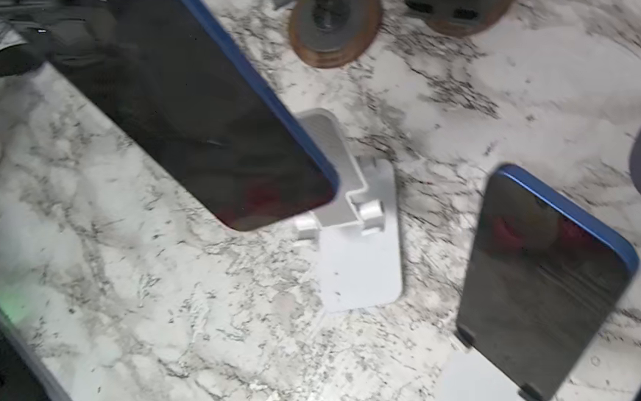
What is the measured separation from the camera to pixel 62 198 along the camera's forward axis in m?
0.560

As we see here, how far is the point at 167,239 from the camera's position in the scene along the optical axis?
0.491 meters

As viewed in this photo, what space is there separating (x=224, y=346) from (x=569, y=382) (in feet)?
0.890

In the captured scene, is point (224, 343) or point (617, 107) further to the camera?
point (224, 343)

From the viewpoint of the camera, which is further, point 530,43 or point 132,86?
point 530,43

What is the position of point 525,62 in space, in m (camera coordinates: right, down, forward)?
(0.169, -0.108, 0.381)

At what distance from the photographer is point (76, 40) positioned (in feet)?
0.713

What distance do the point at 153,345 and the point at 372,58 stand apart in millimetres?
295

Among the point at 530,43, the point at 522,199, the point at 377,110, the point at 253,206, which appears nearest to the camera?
the point at 522,199

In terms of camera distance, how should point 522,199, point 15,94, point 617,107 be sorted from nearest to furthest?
point 522,199 < point 617,107 < point 15,94

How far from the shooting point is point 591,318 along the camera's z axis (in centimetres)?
19.5

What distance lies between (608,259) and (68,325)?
1.563ft

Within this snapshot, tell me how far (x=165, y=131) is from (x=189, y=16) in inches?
2.34

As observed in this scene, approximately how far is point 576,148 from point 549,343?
17.4 centimetres

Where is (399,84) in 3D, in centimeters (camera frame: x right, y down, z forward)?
(7.1, -9.6, 42.8)

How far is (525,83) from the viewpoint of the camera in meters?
0.376

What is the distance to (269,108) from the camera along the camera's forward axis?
0.210 metres

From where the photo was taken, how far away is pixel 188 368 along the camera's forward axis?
1.458ft

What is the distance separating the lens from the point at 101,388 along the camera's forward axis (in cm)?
47.6

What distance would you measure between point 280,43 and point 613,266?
0.397 metres

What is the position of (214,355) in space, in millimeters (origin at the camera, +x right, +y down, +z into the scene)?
(-78, 117, 436)

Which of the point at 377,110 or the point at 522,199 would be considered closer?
the point at 522,199

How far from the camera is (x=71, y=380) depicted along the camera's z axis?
1.617 ft
